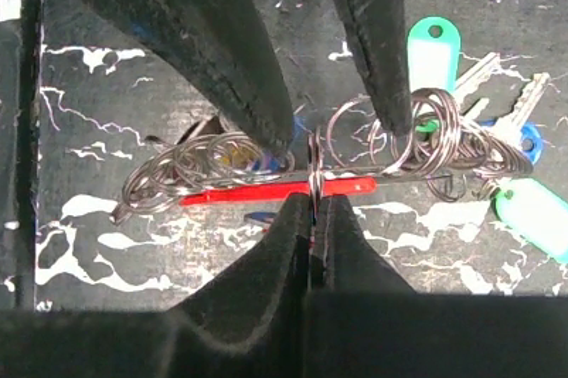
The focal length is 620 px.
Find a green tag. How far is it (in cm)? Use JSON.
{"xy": [541, 218], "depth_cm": 26.3}
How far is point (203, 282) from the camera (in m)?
0.263
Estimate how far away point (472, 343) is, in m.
0.032
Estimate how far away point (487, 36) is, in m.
0.263
